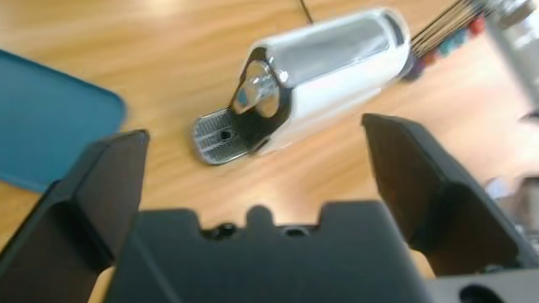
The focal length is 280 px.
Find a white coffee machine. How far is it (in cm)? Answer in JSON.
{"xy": [330, 73], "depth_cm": 29.9}
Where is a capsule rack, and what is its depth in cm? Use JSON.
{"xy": [448, 31], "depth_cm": 55.2}
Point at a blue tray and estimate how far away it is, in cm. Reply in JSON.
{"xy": [22, 124], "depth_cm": 38.1}
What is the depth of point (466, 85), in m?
0.726
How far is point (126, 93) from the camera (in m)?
0.441
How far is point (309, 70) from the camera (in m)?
0.287
